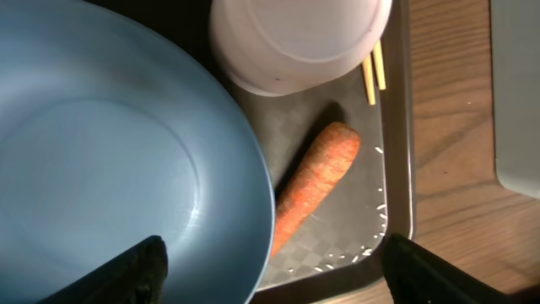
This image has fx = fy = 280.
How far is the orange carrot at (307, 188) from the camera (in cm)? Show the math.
Actual size ≈ 2.3 cm
Opposite edges: (292, 178), (323, 199)
Apparent size = √((323 − 292)² + (199 − 178)²) = 37 px
Depth = focal length × actual size ÷ apparent size = 280 × 2.3 ÷ 37 = 17.4 cm
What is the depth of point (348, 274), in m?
0.215
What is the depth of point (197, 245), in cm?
18.7
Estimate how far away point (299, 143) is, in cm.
18.5
